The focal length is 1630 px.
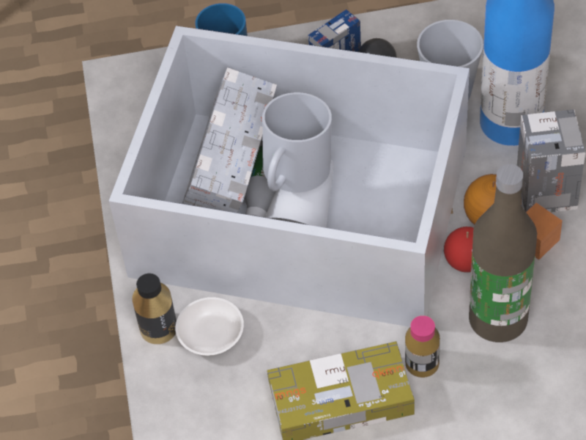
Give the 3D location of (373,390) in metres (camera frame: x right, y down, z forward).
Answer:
(0.099, 0.209, 2.005)

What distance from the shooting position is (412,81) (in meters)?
2.16

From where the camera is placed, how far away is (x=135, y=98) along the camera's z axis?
2356mm

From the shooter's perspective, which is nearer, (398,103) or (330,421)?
(330,421)

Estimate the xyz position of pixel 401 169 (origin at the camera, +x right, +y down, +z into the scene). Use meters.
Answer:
(0.149, -0.070, 2.249)

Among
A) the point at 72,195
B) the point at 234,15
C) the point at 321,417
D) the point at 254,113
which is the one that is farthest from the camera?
the point at 72,195

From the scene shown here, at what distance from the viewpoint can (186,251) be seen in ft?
6.84

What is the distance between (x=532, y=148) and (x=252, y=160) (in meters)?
0.36

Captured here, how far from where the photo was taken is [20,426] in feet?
9.16

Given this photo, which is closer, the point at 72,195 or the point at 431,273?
the point at 431,273

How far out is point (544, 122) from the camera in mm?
2128

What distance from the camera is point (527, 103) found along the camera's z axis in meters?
2.19

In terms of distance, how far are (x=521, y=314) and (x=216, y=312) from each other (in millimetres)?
393

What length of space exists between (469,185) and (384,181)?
131 millimetres

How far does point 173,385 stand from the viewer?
2.07m

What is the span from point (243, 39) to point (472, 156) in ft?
1.17

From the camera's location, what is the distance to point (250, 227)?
6.583ft

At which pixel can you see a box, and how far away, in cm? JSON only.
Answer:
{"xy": [551, 160], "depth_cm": 210.2}
